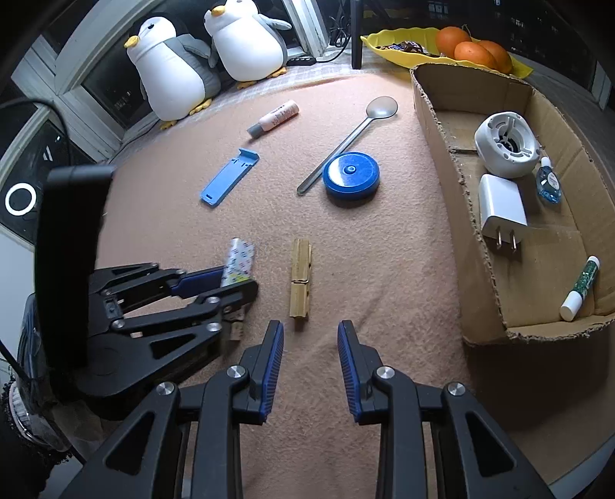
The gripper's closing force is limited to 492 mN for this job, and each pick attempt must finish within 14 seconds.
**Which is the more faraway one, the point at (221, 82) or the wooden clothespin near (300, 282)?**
the point at (221, 82)

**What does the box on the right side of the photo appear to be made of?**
Corrugated cardboard

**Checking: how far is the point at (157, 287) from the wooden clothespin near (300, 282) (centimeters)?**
10.6 cm

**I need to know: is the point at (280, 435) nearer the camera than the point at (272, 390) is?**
nope

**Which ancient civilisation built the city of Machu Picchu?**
The Inca

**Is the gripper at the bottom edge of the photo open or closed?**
Open

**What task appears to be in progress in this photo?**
Small household items appear to be being picked up from the table, possibly to be sorted into the box.

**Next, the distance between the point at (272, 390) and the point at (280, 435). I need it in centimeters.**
9.2 cm

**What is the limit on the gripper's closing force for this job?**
492 mN

